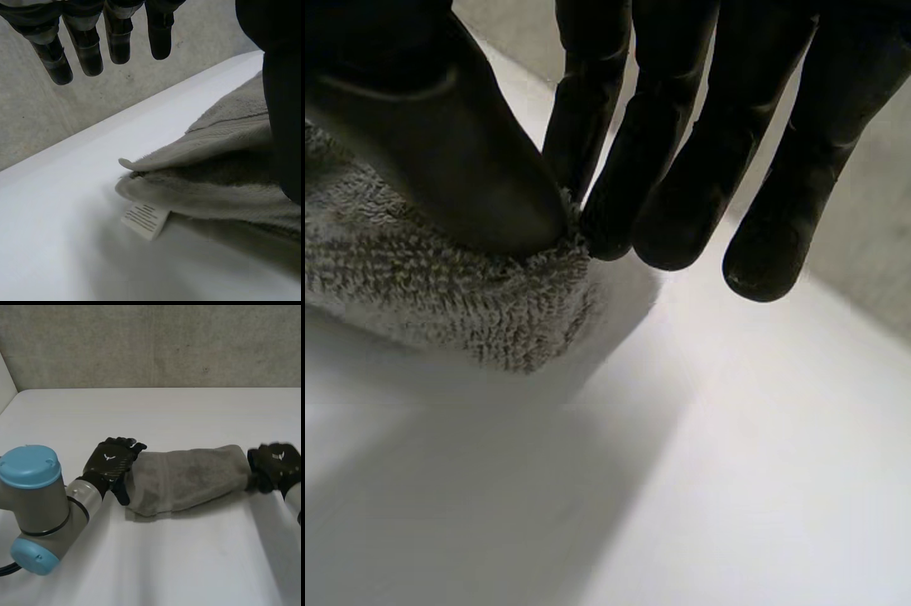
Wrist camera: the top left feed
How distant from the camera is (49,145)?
619 mm

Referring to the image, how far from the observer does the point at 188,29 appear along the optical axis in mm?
778

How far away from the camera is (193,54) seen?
2.626 feet

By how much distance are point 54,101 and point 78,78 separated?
0.081 metres

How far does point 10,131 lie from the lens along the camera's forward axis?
0.576 meters

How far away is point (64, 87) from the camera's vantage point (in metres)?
0.620

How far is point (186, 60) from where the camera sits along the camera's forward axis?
0.791m

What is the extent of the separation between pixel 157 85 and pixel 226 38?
34.0cm

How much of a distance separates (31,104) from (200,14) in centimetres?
59.0

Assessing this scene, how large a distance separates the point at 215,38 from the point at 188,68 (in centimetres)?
16.1

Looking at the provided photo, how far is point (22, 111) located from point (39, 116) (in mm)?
36

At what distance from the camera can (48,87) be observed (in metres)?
0.602

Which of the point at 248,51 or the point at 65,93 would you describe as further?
the point at 248,51

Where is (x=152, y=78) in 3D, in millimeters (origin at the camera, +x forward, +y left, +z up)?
(739, -8, 217)

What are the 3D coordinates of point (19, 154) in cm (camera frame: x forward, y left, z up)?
(59.0, 30.2, -0.8)

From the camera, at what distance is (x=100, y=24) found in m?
0.636

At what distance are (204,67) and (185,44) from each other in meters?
0.103

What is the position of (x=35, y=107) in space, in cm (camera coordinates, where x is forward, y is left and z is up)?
(59.5, 26.6, 9.9)

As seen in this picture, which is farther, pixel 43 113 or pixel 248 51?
pixel 248 51

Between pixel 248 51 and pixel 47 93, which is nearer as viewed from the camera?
pixel 47 93

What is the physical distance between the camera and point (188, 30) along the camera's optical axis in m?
0.780
